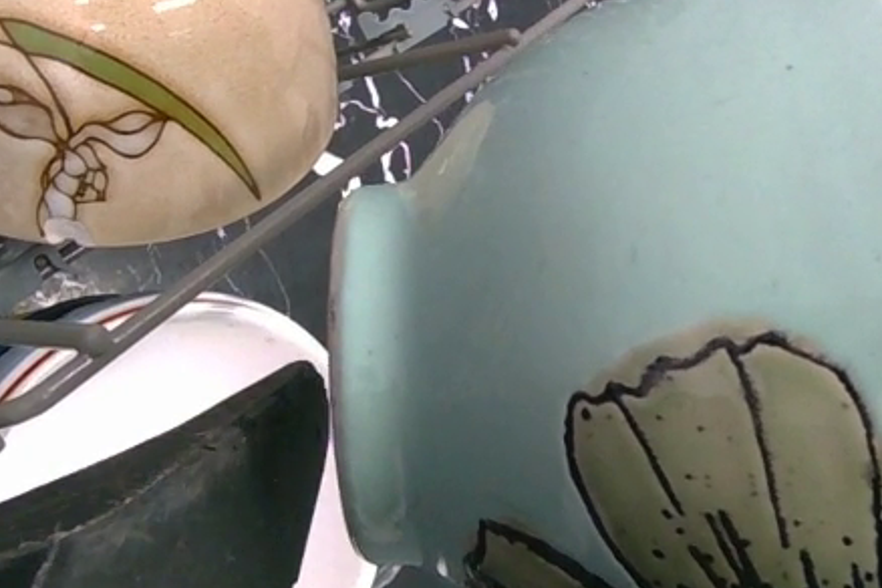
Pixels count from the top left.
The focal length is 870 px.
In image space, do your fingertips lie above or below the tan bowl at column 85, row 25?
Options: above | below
below
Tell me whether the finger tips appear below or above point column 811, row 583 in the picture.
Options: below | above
above
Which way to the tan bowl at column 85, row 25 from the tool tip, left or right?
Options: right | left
left
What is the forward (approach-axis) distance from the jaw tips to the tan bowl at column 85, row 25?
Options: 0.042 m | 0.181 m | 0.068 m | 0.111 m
0.068 m
